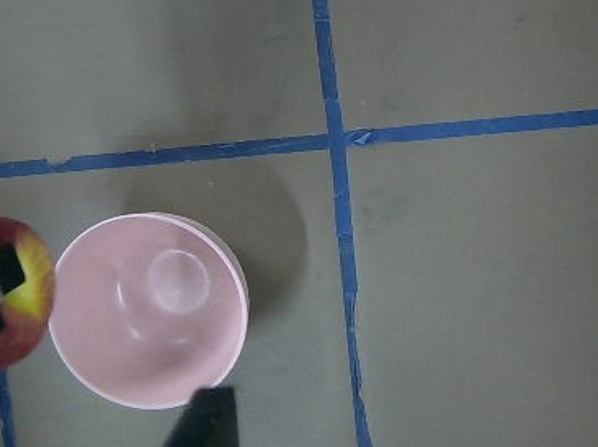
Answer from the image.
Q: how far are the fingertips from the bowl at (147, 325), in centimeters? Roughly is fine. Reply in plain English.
My estimate: 40 centimetres.
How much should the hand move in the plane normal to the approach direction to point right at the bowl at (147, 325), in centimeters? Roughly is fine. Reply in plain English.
It's 19 centimetres to the left and 11 centimetres down in the gripper's frame.
